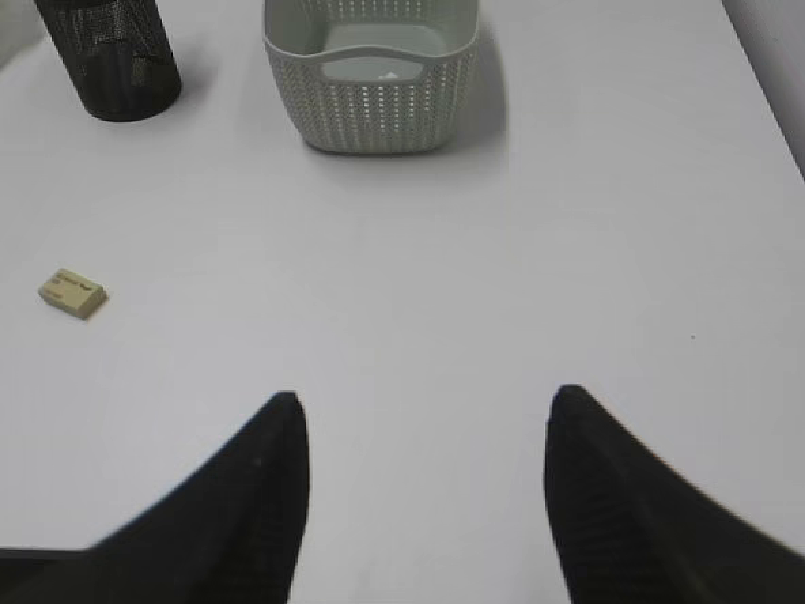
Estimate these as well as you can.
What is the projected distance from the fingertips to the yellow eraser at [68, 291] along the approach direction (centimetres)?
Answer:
That'd be 27.0 centimetres.
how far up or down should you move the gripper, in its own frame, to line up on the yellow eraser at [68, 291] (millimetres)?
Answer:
Move 85 millimetres down.
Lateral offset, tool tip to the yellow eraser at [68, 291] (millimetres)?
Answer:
Close to 209 millimetres left.
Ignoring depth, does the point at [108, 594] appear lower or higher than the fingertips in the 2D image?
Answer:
The point at [108, 594] is lower in the 2D image.
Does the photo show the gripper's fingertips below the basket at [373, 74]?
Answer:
Yes.
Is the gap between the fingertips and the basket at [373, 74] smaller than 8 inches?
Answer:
no
